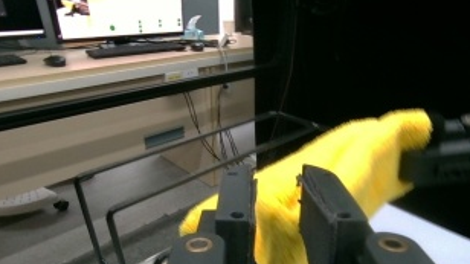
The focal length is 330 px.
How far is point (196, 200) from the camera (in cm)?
178.5
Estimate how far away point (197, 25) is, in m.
1.810
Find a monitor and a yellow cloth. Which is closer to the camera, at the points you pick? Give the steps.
Monitor: at (115, 17), depth ≈ 151.4 cm
Yellow cloth: at (357, 148), depth ≈ 17.5 cm
Depths: 17.5 < 151.4
Closer: yellow cloth
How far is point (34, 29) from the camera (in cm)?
137.8
